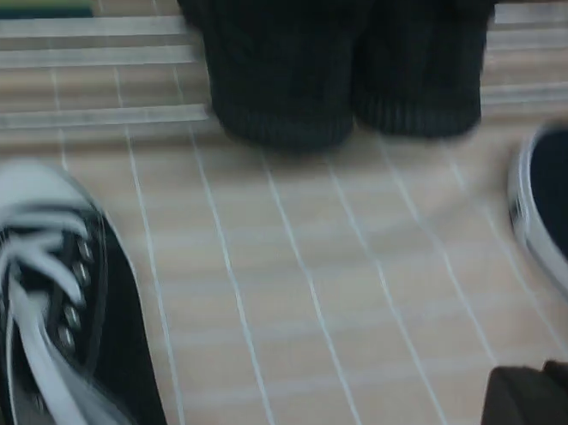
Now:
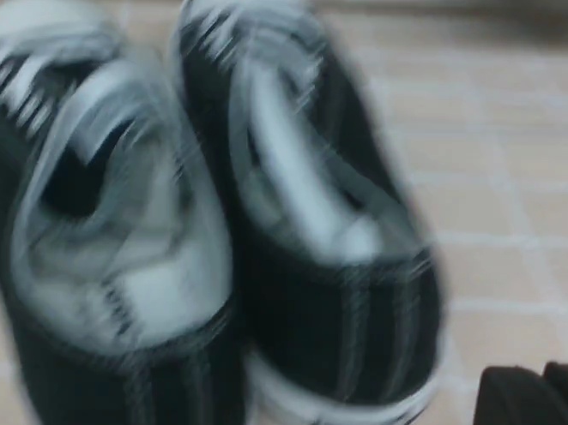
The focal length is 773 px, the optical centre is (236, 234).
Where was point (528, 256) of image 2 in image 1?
[267, 397]
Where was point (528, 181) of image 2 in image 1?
[268, 321]
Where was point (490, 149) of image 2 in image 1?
[239, 293]
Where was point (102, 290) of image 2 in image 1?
out of view
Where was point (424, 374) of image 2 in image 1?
out of view
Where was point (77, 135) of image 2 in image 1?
out of view
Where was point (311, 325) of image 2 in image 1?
out of view
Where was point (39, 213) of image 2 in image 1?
out of view
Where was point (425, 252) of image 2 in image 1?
out of view
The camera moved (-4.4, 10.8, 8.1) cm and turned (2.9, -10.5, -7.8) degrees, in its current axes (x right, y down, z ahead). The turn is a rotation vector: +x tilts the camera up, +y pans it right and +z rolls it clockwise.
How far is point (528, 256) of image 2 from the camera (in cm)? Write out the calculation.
Same point in image 1: (267, 397)
Lens distortion: small
Corrected for the turn = (267, 397) rotated by (-2.9, 10.5, 7.8) degrees = (386, 455)
Parallax in y = 455 - 256 = 199 px
Pixels from centre = 455 - 234 = 221 px
Depth = (focal length · move down - pixels from centre · move ahead) / parallax = (773 · 10.8 - 221 · 8.1) / 199 = (8348.4 - 1790.1) / 199 = 6558.3 / 199 = 33.0 cm
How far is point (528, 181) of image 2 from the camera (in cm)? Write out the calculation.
Same point in image 1: (268, 321)
Lens distortion: small
Corrected for the turn = (268, 321) rotated by (-2.9, 10.5, 7.8) degrees = (398, 377)
Parallax in y = 377 - 181 = 196 px
Pixels from centre = 377 - 234 = 143 px
Depth = (focal length · move down - pixels from centre · move ahead) / parallax = (773 · 10.8 - 143 · 8.1) / 196 = (8348.4 - 1158.3) / 196 = 7190.1 / 196 = 36.7 cm
